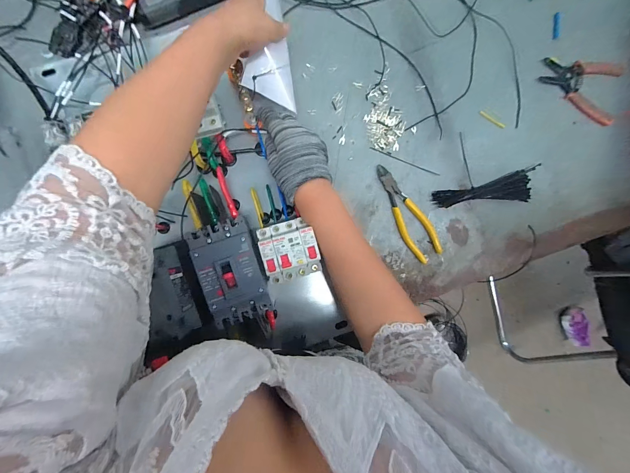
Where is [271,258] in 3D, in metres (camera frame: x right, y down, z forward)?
(-0.054, 0.027, 0.361)

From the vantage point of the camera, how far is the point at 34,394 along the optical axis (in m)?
0.12

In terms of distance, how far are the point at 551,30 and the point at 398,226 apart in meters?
0.45

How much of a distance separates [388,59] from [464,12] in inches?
6.30

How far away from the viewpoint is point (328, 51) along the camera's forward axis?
46.4cm

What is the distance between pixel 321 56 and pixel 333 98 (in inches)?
2.73

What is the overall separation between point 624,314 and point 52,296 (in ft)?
3.74

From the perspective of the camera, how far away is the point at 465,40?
0.49m

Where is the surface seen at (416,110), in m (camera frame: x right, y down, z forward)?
(0.166, -0.206, 0.473)

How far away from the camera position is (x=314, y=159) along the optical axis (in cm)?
36.9

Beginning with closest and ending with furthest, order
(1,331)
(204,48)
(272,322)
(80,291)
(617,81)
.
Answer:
1. (1,331)
2. (80,291)
3. (204,48)
4. (272,322)
5. (617,81)

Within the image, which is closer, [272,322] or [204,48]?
[204,48]

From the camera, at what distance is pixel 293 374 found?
24.1cm

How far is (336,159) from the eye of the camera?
45.9cm

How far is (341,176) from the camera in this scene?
45.9 cm

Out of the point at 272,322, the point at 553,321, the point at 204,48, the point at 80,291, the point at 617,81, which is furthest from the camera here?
the point at 553,321

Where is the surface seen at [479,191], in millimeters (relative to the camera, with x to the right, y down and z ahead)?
(267, -74, 469)

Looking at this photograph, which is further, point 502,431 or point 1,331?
point 502,431

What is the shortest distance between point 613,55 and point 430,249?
19.02 inches

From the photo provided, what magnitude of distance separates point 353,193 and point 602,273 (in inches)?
30.20

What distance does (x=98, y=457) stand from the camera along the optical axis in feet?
0.47

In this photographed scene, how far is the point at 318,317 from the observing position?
44.9cm
